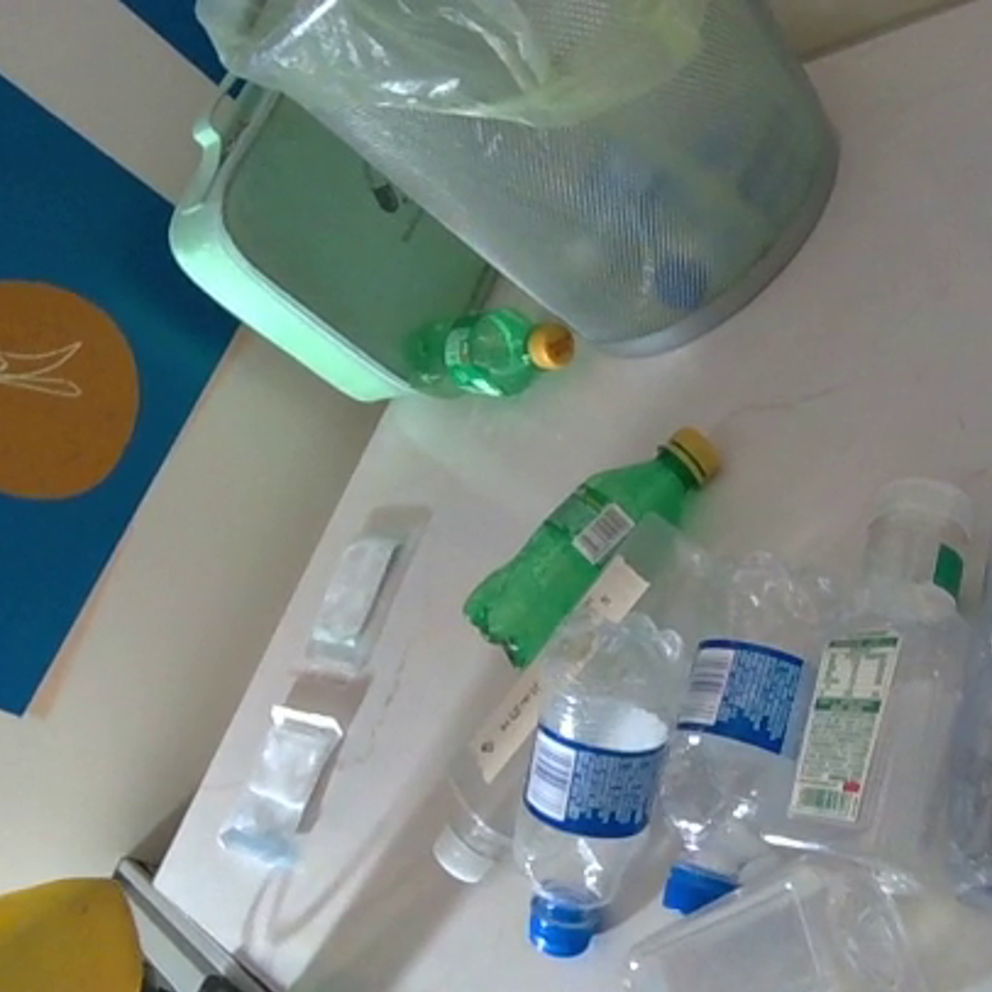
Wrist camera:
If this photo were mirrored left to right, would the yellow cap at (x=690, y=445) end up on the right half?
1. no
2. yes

1. no

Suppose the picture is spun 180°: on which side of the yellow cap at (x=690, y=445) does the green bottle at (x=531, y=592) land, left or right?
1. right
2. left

1. right

